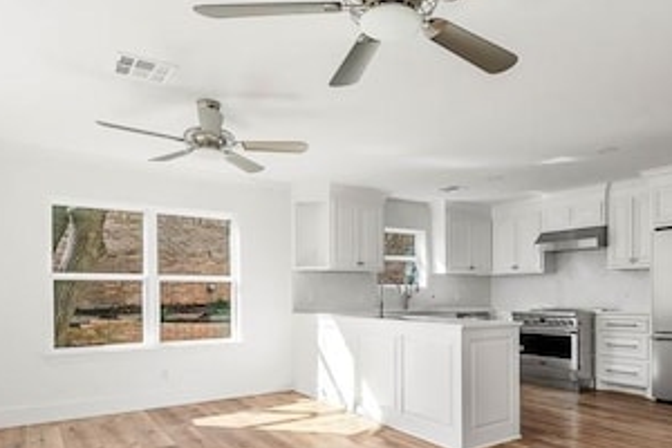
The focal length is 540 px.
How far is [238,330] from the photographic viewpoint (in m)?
6.07

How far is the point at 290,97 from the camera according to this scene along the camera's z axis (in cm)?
369

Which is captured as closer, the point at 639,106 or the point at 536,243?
the point at 639,106

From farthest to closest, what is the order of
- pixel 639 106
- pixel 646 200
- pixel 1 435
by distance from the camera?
1. pixel 646 200
2. pixel 1 435
3. pixel 639 106

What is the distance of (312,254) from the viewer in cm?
646

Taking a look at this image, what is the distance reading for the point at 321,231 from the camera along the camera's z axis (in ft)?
21.0

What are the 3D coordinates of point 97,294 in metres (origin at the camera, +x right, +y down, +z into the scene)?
(-2.26, 0.74, 5.52)

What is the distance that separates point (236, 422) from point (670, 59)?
4.28 metres

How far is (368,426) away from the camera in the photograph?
176 inches

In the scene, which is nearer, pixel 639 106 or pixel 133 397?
pixel 639 106

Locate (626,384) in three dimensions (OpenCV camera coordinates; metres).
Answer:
(3.28, 1.81, 5.57)

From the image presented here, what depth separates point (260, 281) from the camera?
623 cm

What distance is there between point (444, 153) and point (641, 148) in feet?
5.72

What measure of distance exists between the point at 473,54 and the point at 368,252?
4.41 metres

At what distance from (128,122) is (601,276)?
5526mm

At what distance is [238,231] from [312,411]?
7.08 ft

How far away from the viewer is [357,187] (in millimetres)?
6519

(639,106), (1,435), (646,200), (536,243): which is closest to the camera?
(639,106)

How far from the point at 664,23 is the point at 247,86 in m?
2.29

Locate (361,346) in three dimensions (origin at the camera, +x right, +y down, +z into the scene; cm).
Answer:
(27, 117, 495)

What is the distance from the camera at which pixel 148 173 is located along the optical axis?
576 centimetres

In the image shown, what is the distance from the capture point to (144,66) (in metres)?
3.26
